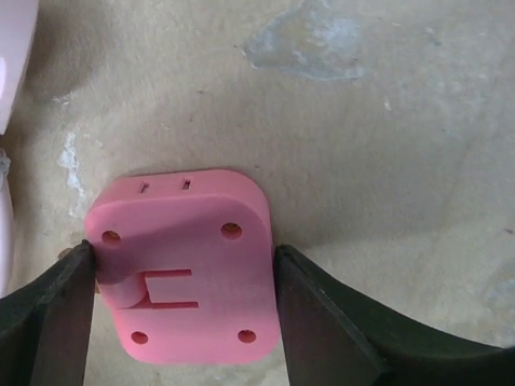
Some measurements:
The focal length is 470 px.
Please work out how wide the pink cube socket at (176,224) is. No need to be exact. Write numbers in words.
Five centimetres
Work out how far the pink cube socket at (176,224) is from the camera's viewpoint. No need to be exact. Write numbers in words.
Thirteen centimetres
